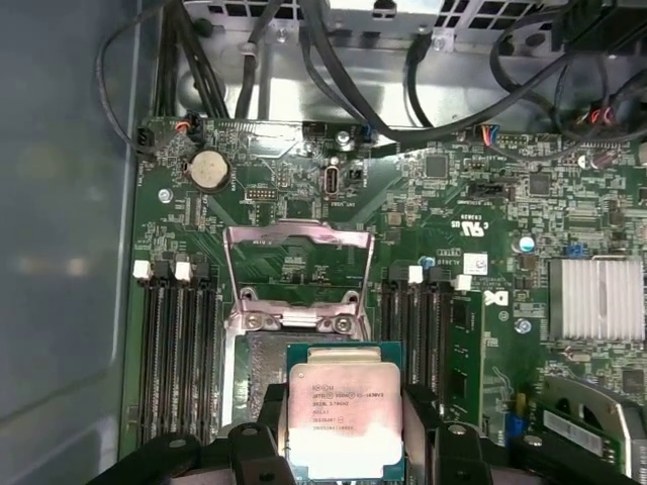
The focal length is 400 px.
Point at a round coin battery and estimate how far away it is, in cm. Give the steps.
Pixel: (210, 172)
Endpoints: (194, 155), (224, 185)
Size in the image = sqrt((224 - 194)**2 + (185 - 155)**2) = 42 px
True size ~ 2.3 cm
Depth = focal length * true size / size in the image = 400 * 2.3 / 42 = 21.9 cm
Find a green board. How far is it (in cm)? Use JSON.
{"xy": [455, 202], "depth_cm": 21.9}
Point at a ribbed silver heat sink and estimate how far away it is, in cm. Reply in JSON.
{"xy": [596, 297], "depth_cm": 20.6}
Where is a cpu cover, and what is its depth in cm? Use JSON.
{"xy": [315, 232], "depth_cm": 21.3}
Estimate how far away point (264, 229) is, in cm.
21.2
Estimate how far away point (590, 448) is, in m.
0.155
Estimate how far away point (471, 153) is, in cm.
22.1
